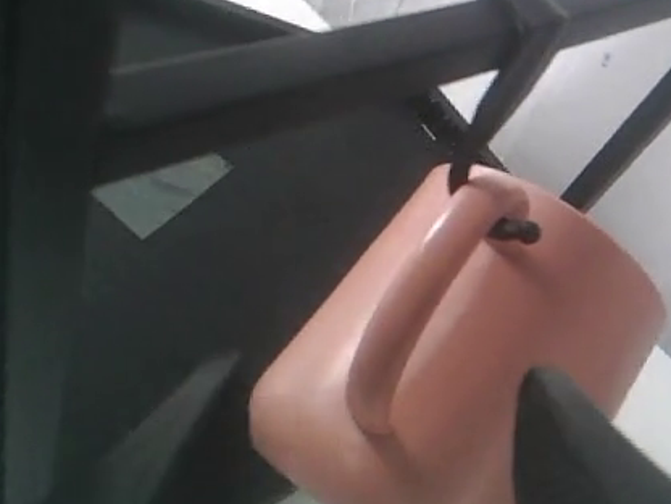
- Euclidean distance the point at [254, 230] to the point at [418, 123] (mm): 99
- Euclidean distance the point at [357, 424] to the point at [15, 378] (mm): 75
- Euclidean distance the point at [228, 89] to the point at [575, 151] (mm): 562
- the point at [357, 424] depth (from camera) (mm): 180
